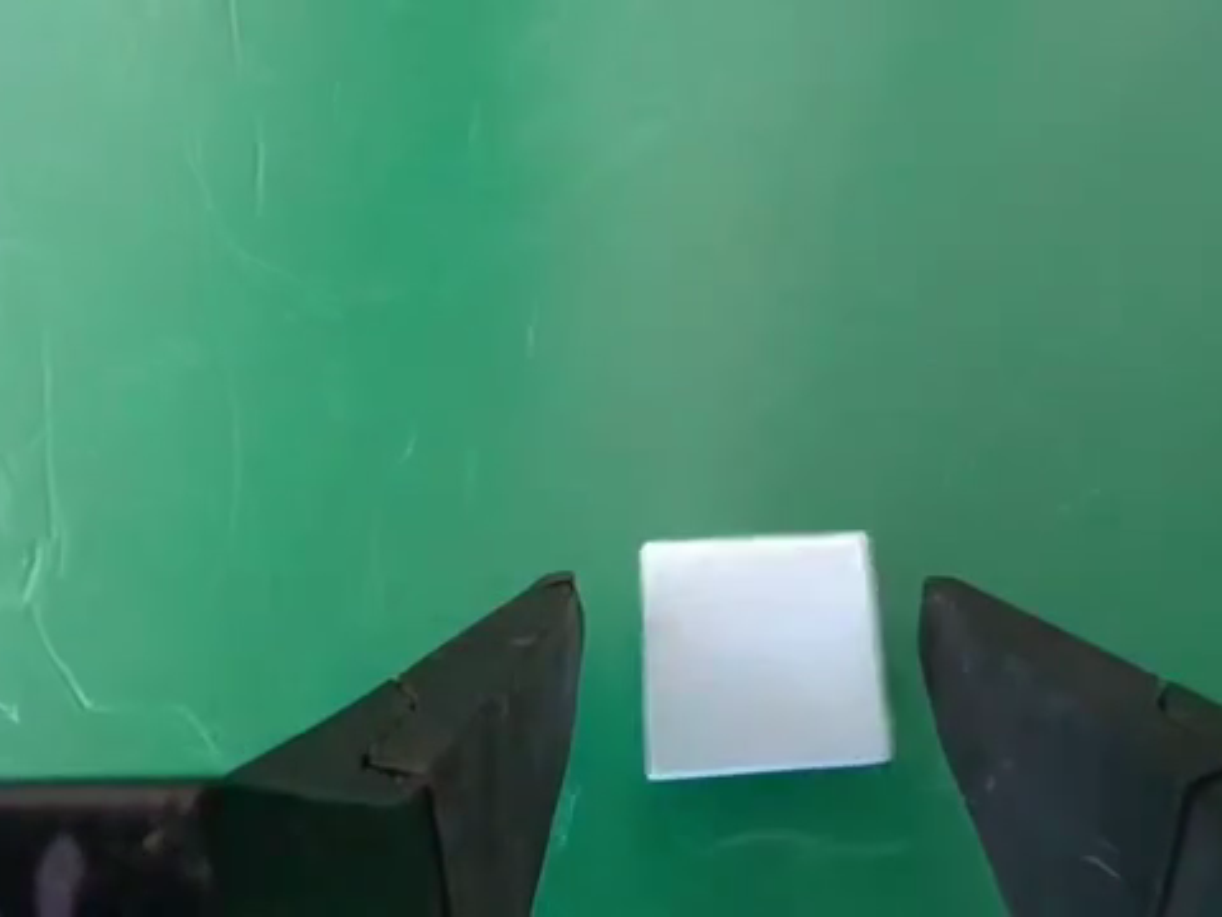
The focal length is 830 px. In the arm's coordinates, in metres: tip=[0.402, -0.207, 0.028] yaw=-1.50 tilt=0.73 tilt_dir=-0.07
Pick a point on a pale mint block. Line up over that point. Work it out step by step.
Pale mint block: pixel (762, 648)
Where the gripper would land: (755, 609)
Error right in the picture ≈ 0.001 m
Error up in the picture ≈ -0.005 m
Picture right, in the arm's axes = (cos(yaw), sin(yaw)) = (cos(-1.50), sin(-1.50)) = (0.071, -0.997)
Picture up, in the arm's axes = (-sin(yaw), cos(yaw)) = (0.997, 0.071)
Move = error right · picture right + error up · picture up = 0.001 · (0.071, -0.997) + (-0.005) · (0.997, 0.071) = (-0.005, -0.001) m
New position = tip + move = (0.402, -0.207) + (-0.005, -0.001) = (0.397, -0.208) m
Length of the move = √((-0.005)² + (-0.001)²) = 0.005 m
Lined up before the move (within 0.02 m)? 0.005 < 0.02, so yes
